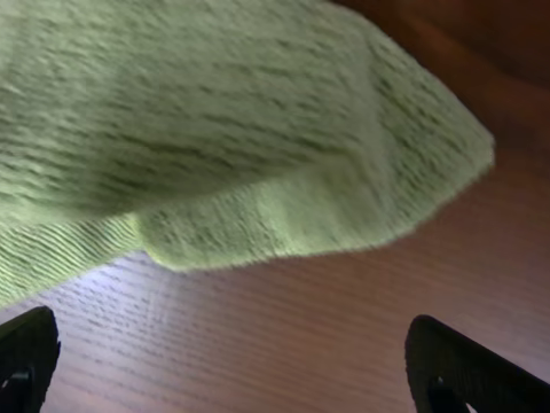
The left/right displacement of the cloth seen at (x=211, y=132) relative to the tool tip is 0.005 m left.
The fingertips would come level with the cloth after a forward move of 0.038 m.
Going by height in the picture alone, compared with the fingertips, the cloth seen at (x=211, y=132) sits higher.
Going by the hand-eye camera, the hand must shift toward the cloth up.
